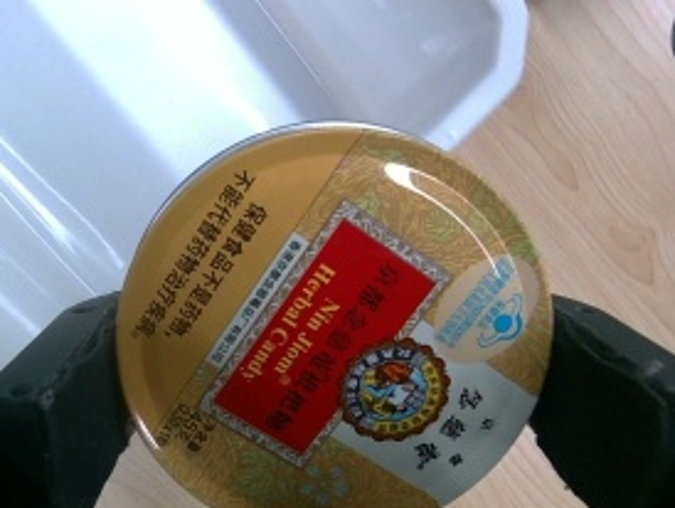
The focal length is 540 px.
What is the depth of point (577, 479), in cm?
8.2
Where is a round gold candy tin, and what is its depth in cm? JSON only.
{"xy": [336, 324], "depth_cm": 8.0}
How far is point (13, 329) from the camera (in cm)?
25.2
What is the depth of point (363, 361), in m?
0.081
